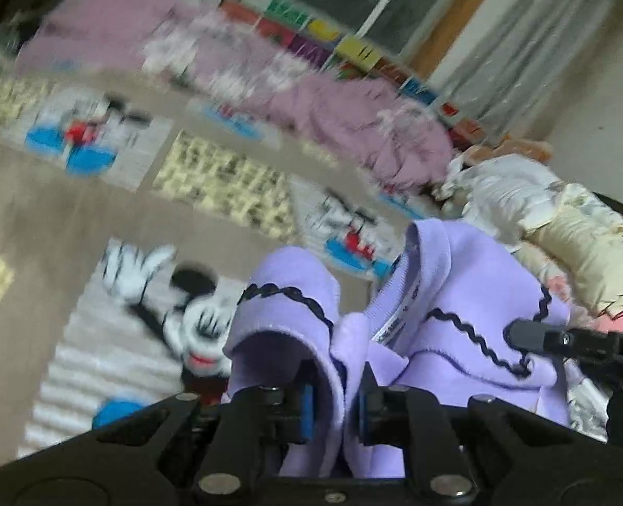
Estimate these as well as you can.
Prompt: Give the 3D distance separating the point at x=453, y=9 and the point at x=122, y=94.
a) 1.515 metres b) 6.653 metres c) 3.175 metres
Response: a) 1.515 metres

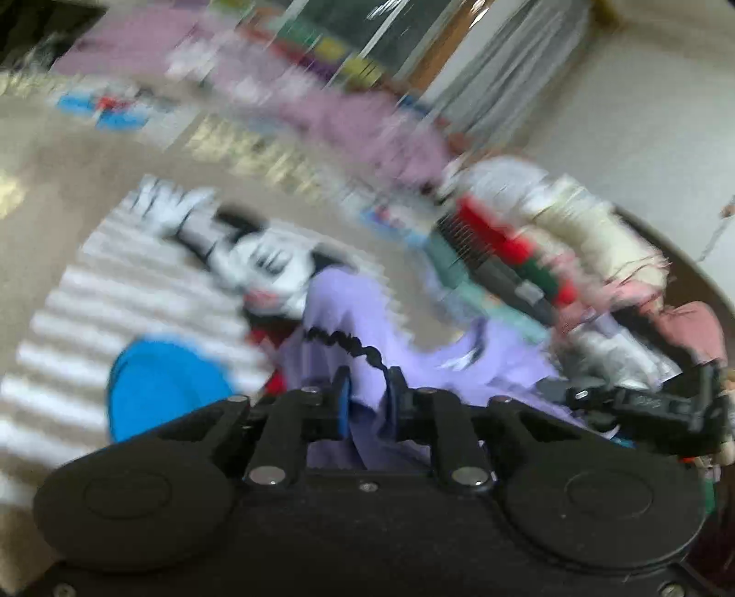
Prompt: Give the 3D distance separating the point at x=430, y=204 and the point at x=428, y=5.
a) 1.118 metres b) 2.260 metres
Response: a) 1.118 metres

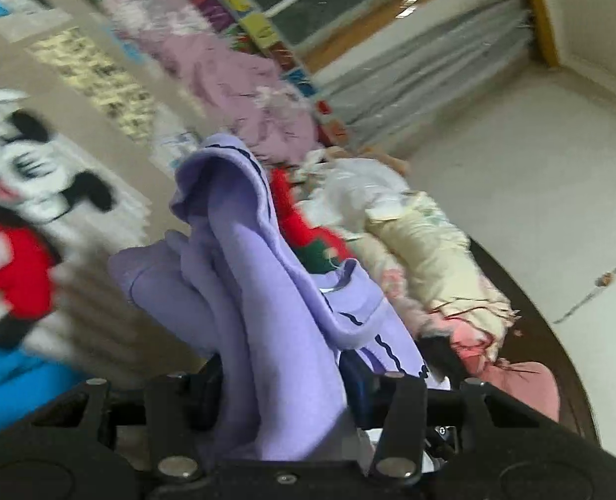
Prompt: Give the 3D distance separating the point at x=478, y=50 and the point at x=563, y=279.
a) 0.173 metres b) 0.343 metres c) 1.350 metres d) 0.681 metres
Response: c) 1.350 metres

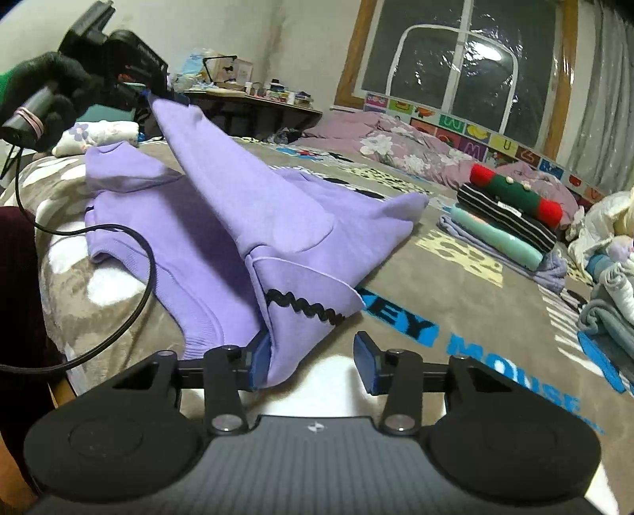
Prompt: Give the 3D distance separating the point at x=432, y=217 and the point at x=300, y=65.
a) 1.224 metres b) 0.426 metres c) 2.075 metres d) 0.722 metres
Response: c) 2.075 metres

